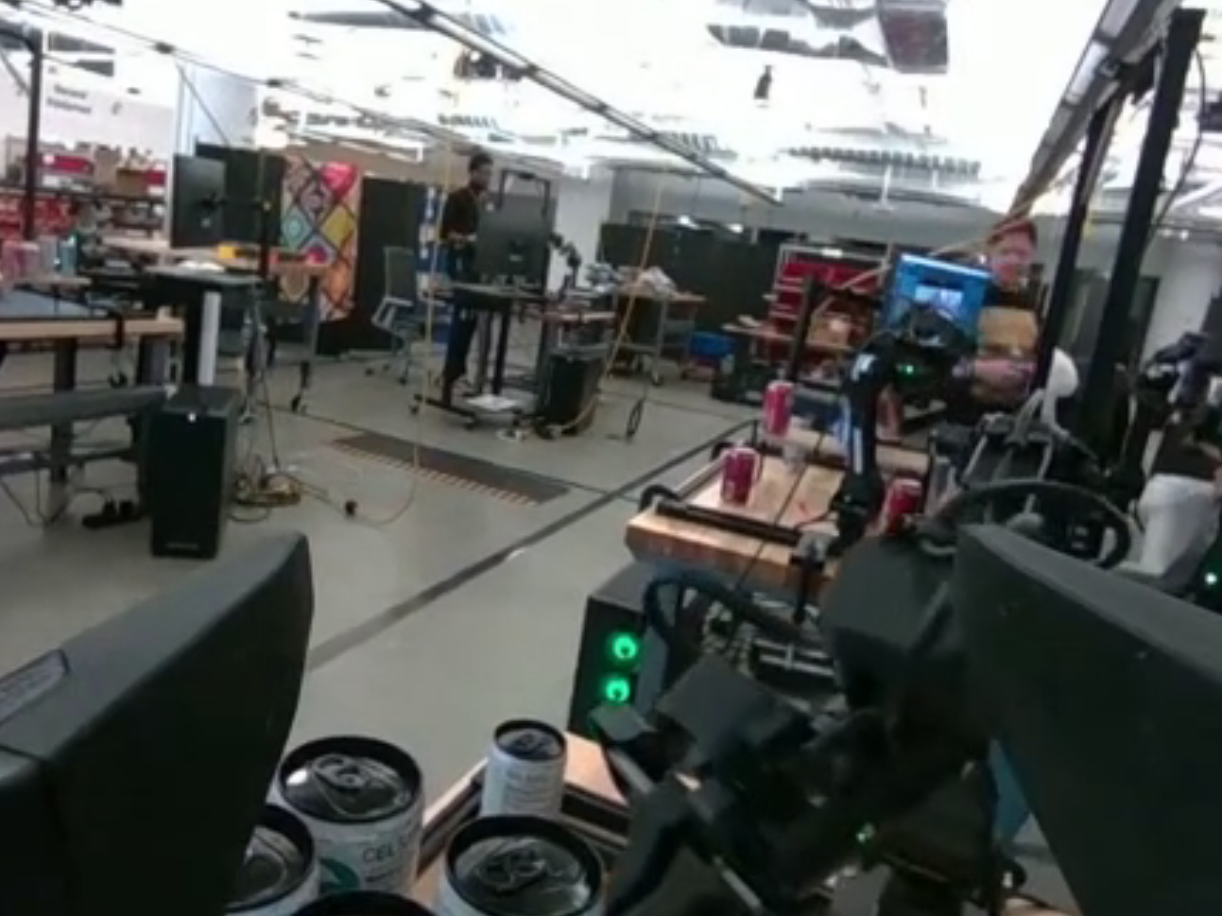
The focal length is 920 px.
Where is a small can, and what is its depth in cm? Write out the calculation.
Position in the image: (523, 769)
Endpoints: (486, 768), (565, 768)
Size in pixels = 565 - 486 = 79 px
True size ~ 5.7 cm
Depth = focal length * true size / size in pixels = 920 * 5.7 / 79 = 66.4 cm
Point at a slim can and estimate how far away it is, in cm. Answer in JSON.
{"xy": [775, 409], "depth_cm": 232.4}
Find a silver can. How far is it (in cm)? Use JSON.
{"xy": [276, 877], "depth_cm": 28.7}
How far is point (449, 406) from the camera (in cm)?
633.4
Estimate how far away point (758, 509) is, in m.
2.03
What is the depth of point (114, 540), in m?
3.59
